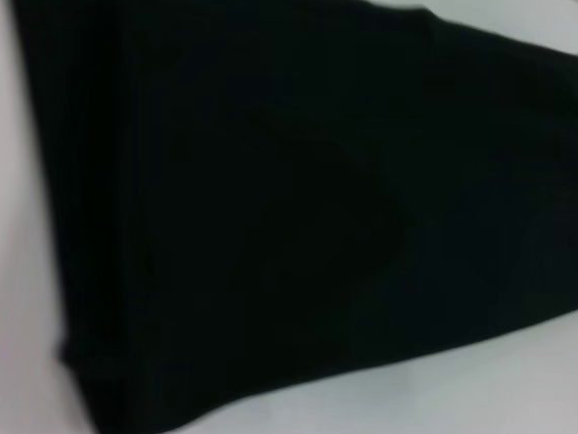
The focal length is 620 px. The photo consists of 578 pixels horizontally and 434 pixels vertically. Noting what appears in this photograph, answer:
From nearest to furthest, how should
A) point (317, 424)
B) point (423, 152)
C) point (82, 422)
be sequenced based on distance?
1. point (82, 422)
2. point (317, 424)
3. point (423, 152)

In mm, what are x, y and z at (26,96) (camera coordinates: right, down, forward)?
(-95, -43, 226)

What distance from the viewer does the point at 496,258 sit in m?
0.375

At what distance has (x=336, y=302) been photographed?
282 millimetres

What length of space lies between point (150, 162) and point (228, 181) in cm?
3.7

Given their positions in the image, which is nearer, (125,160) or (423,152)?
(125,160)

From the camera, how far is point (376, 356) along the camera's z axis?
291mm

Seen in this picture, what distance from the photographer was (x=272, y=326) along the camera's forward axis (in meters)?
0.258

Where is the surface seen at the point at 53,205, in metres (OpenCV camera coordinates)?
(-0.082, -0.004, 0.218)

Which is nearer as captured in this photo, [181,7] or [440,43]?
[181,7]

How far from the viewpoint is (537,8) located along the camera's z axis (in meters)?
0.579

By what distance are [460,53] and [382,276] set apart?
20.6 centimetres

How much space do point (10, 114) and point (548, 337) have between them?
331 millimetres

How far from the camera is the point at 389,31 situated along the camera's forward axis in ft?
1.292

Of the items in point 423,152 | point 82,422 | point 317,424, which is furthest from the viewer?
point 423,152

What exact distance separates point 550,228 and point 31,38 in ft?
1.122

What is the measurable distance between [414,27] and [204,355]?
0.277 metres

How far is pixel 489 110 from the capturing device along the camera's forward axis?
432 millimetres

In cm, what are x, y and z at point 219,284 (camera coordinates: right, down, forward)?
(-2.8, 2.7, 24.8)

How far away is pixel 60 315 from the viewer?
8.16 inches

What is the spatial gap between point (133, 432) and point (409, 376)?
144 millimetres

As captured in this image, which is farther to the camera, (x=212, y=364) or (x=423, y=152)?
(x=423, y=152)

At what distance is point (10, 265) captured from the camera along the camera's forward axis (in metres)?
0.203
